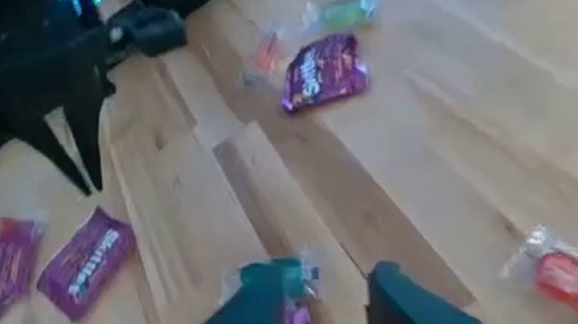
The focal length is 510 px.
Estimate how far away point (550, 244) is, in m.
0.269
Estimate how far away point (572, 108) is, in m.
0.309
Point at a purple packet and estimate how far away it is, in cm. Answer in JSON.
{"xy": [85, 261], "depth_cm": 40.4}
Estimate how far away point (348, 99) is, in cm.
39.3
